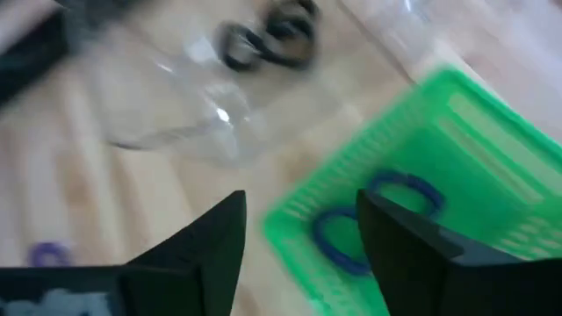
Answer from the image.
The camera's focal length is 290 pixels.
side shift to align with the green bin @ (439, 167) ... 4in right
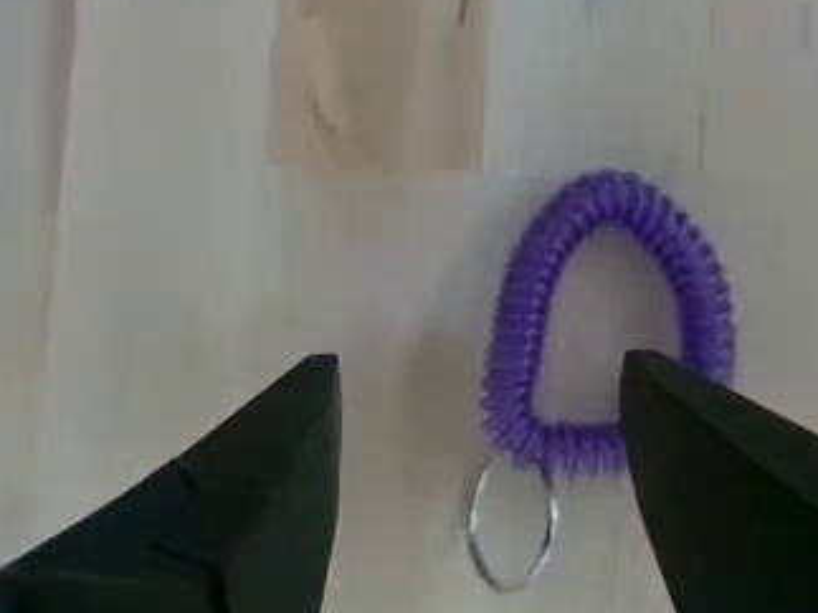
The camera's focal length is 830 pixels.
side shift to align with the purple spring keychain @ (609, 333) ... 1in right
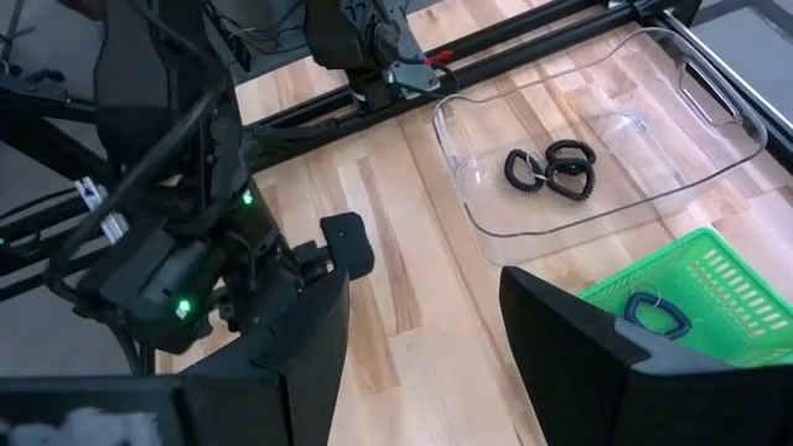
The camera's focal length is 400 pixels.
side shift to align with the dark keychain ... 9in right
